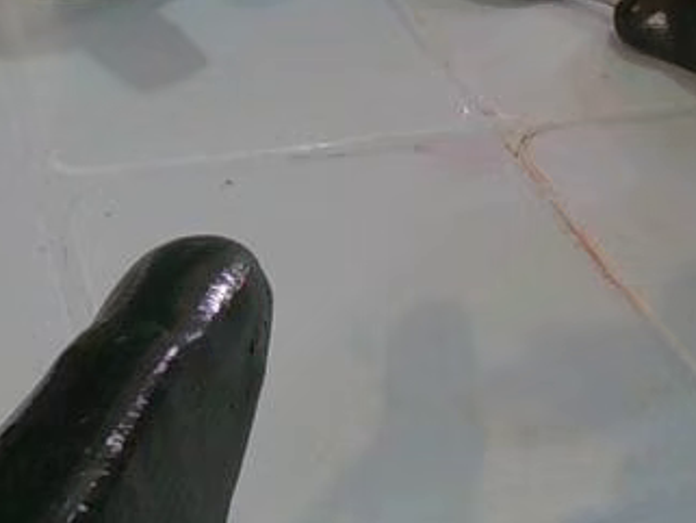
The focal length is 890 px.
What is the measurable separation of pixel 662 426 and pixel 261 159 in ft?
0.377

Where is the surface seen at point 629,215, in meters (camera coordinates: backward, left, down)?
(-0.209, -0.069, -0.011)

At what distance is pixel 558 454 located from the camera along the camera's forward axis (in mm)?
164

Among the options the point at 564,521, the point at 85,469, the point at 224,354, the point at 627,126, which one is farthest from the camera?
the point at 627,126

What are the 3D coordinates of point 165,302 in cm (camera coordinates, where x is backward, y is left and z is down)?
(-8.5, 1.7, 0.4)

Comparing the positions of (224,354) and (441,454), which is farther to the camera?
(441,454)

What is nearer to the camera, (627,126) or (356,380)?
(356,380)

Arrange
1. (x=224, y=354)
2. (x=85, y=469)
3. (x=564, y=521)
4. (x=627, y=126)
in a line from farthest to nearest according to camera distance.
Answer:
(x=627, y=126) > (x=564, y=521) > (x=224, y=354) > (x=85, y=469)

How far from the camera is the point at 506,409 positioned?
0.172m

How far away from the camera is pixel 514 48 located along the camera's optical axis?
0.256m

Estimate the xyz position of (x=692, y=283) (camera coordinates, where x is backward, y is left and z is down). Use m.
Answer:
(-0.194, -0.079, 0.005)

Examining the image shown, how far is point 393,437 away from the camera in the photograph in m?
0.168

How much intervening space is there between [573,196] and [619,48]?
6.9 cm

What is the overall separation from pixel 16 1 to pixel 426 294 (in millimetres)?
159

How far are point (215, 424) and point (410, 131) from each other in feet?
0.510

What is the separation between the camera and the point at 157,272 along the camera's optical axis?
0.091m

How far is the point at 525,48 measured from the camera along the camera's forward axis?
0.256 m

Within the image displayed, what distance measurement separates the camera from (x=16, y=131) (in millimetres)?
231

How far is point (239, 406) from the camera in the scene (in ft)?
0.312

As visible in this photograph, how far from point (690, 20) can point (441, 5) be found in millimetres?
77

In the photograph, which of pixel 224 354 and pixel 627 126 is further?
pixel 627 126

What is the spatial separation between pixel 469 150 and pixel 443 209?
24 millimetres

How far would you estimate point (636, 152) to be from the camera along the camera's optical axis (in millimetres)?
224
